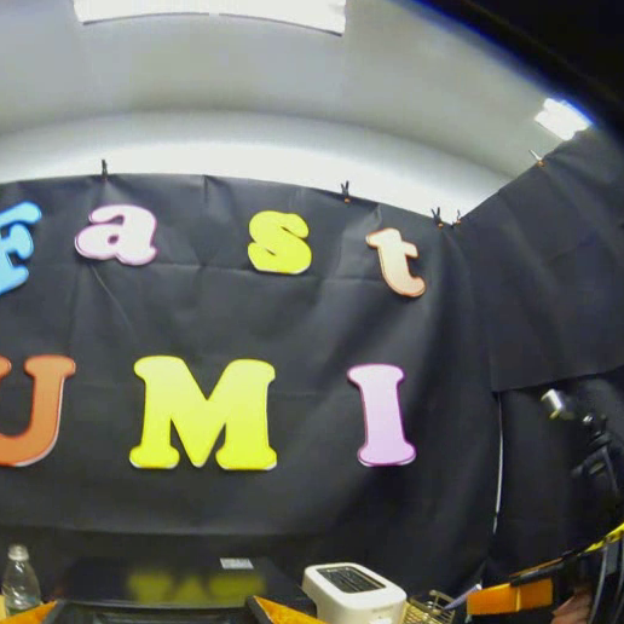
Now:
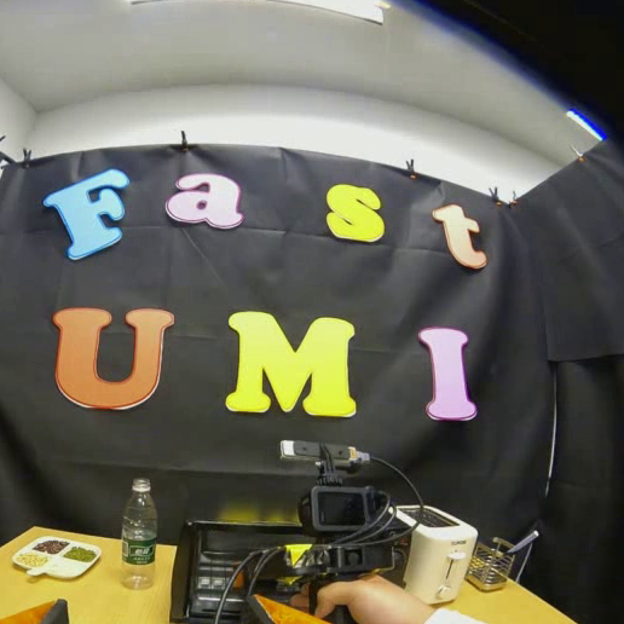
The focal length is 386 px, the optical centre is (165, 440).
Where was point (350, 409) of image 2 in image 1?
[269, 460]
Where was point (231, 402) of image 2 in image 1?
[136, 457]
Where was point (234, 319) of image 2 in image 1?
[140, 366]
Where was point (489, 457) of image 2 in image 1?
[427, 501]
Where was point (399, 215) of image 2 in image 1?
[329, 243]
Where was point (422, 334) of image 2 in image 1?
[352, 372]
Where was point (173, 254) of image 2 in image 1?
[79, 294]
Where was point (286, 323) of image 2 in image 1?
[197, 368]
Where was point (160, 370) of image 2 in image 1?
[59, 423]
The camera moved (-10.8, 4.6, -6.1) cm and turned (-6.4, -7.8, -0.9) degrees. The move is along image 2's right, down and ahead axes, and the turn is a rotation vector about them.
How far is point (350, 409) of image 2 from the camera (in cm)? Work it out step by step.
Match in image 1: (269, 460)
Lens distortion: too large to triangulate
Depth ≈ 85.7 cm
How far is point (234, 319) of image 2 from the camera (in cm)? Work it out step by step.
Match in image 1: (140, 366)
Lens distortion: too large to triangulate
Depth ≈ 89.7 cm
